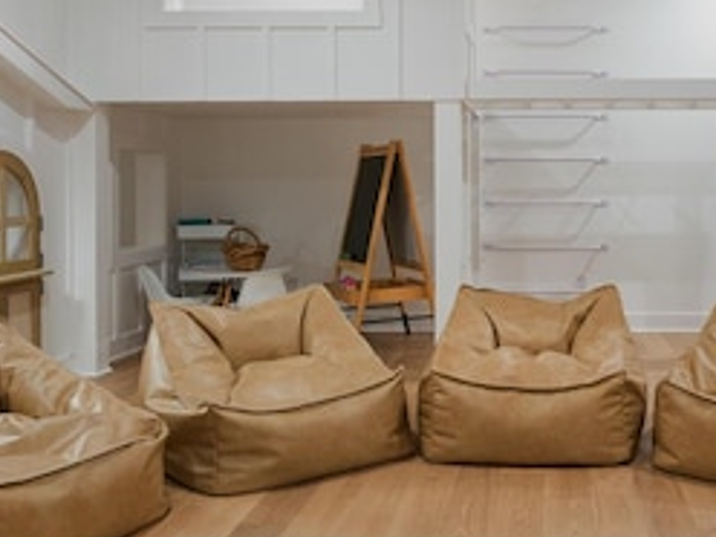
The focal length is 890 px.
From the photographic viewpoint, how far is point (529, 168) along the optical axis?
6.54 meters

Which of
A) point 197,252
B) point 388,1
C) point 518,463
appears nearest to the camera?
point 518,463

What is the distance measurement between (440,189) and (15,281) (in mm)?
2302

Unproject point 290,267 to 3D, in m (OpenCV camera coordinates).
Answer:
(-0.46, -0.03, 7.06)

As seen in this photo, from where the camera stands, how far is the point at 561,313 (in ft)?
13.3

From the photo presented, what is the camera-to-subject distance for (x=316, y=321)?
412 cm

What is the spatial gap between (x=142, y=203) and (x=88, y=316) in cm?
115

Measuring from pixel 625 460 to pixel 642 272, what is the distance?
3.24 m

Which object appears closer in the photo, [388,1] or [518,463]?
[518,463]

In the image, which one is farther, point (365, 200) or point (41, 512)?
point (365, 200)

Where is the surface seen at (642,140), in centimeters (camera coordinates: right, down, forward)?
(214, -96, 635)

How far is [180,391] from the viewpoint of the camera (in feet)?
12.0

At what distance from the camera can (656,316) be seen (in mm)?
6448

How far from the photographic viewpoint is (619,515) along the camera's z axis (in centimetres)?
303

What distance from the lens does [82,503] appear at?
295 centimetres

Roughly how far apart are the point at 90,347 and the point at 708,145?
14.4 ft

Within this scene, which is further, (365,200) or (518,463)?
(365,200)

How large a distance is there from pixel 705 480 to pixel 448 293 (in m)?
2.31

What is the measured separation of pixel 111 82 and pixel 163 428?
2903mm

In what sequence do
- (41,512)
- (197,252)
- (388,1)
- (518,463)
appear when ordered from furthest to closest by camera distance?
(197,252) > (388,1) > (518,463) > (41,512)

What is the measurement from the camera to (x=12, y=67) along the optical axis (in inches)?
196

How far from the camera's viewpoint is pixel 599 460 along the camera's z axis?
3.48m

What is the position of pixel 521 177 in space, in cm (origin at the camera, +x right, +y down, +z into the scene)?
(124, -69, 655)
